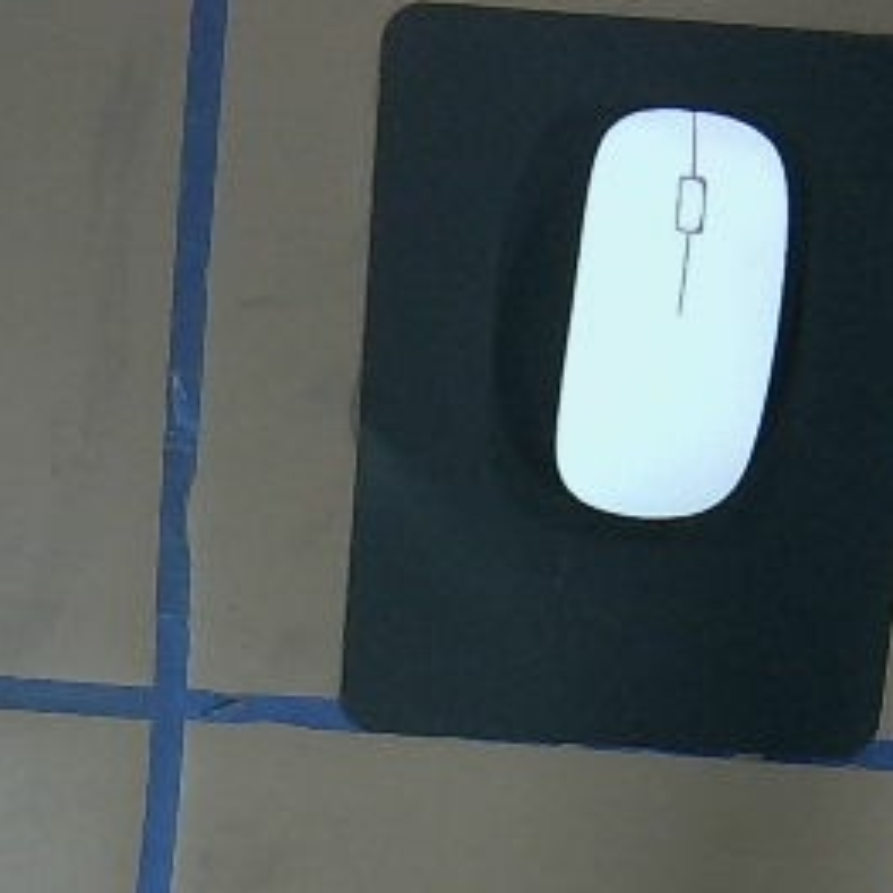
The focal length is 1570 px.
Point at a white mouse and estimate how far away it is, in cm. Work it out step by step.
Location: (687, 191)
Edge pixels: (647, 516), (702, 112)
Apparent span = √((702 − 647)² + (516 − 112)²) = 408 px
True span ≈ 11.2 cm
Depth = focal length × true span ÷ apparent span = 1570 × 11.2 ÷ 408 = 43.1 cm
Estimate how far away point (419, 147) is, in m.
0.448
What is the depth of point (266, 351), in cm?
45.7
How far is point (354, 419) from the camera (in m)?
0.461
